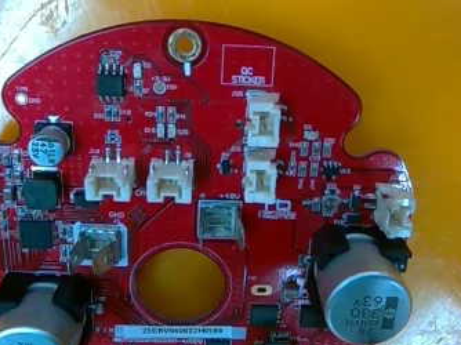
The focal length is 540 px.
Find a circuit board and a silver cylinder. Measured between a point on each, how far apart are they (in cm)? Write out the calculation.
Circuit board: at (243, 152), depth ≈ 10.2 cm
Silver cylinder: at (360, 294), depth ≈ 9.5 cm
Gap across the image ≈ 3.2 cm
Depth gap = 10.2 - 9.5 = 0.7 cm
Distance = √(gap across the image² + depth gap²) = √(3.2² + 0.7²) = 3.3 cm
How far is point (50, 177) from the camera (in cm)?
10.1
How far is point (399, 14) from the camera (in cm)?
11.1
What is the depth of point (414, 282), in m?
0.123
